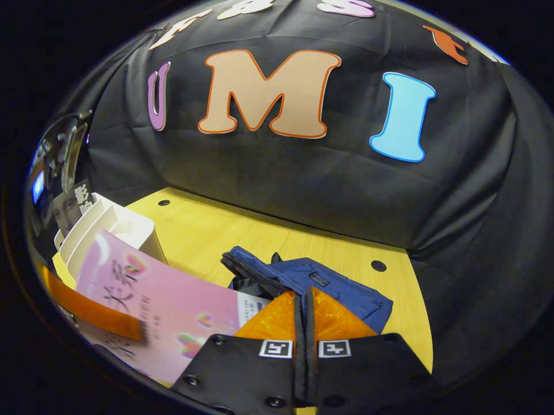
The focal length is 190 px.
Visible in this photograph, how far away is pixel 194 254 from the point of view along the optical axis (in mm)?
449

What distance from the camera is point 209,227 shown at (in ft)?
1.87

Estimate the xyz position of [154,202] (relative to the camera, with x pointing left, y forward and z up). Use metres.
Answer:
(0.534, 0.669, 0.031)

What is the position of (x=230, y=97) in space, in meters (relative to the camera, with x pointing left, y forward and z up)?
(0.152, 0.444, 0.368)

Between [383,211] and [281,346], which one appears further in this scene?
[383,211]

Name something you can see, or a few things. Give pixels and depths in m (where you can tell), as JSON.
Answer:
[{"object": "dark book", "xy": [73, 202]}, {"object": "bookshelf", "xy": [108, 228]}, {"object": "schoolbag", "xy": [333, 285], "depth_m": 0.368}]

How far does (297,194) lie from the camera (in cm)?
56.8

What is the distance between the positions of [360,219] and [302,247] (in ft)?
0.69

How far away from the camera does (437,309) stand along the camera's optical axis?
1.466ft

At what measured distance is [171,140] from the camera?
59.1 centimetres

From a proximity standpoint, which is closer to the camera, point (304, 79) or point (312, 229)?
point (304, 79)

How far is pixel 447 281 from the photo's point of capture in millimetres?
447

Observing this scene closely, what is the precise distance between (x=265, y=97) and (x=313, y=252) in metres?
0.52

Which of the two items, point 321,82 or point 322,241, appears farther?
point 322,241

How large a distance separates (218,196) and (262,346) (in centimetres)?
68.1

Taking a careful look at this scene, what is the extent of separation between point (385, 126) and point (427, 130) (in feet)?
0.39

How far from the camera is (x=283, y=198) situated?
596 mm

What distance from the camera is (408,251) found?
0.54 m
